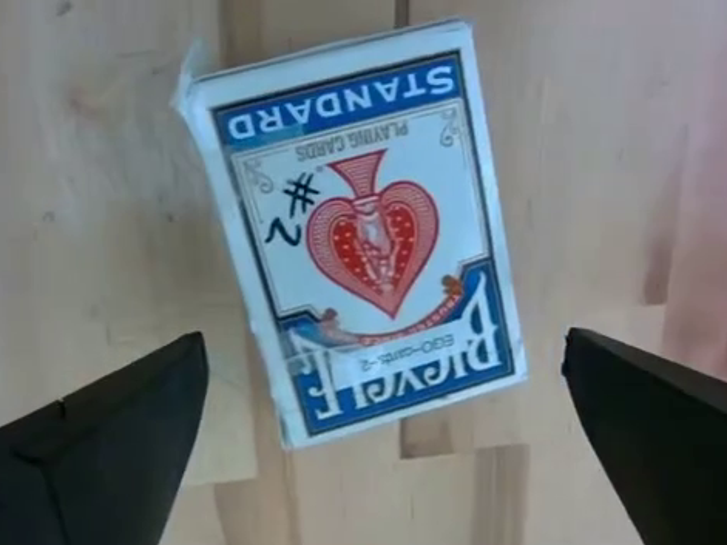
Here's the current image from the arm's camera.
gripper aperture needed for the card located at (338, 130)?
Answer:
roughly 6.8 centimeters
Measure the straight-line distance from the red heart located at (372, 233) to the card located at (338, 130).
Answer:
roughly 2.6 centimeters
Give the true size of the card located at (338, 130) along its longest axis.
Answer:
roughly 9.6 centimeters
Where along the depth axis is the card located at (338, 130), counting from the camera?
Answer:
roughly 11.6 centimeters
